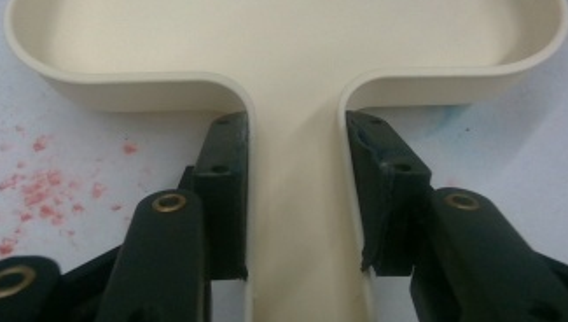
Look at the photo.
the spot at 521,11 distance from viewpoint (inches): 5
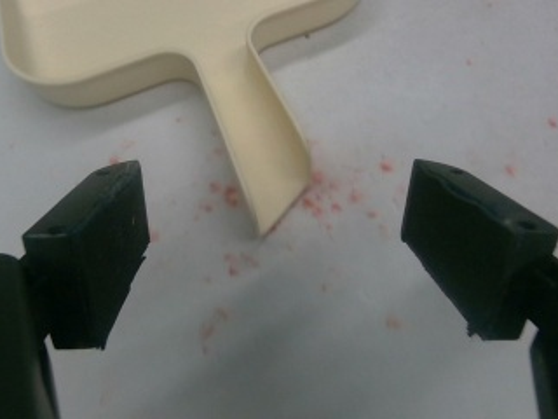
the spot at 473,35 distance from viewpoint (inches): 7
